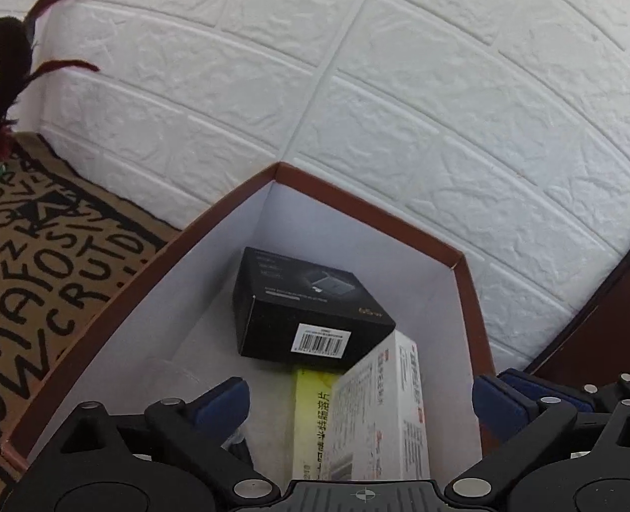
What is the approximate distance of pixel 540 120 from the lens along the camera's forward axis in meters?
0.244

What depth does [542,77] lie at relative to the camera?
0.227 m

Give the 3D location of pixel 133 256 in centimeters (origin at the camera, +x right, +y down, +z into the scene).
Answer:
(-16.2, -0.3, 30.4)

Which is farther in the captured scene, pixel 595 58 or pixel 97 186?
pixel 97 186

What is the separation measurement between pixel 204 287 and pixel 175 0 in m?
0.256

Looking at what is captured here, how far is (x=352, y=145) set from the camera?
29.4cm

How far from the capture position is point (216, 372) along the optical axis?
245 millimetres

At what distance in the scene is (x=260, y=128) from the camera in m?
0.304

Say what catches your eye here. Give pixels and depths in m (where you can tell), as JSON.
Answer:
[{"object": "orange-and-white medicine box", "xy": [382, 422]}, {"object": "black carton", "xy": [309, 309], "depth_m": 0.230}, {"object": "yellow-green packet", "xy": [309, 416], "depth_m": 0.224}, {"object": "patterned mat", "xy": [23, 262]}, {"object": "brown-rimmed sorting box", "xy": [362, 197], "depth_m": 0.314}]

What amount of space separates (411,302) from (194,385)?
20.9 cm

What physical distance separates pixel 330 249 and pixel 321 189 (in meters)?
0.056

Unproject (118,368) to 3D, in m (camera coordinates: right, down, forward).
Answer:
(-0.092, 0.049, 0.150)

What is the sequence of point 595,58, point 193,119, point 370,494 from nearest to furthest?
point 370,494
point 595,58
point 193,119

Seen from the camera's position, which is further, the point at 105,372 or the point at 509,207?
the point at 509,207

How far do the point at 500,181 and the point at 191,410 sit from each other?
28.1 cm

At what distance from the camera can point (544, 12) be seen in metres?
0.201

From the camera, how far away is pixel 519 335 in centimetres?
33.8

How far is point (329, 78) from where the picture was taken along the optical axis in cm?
27.2
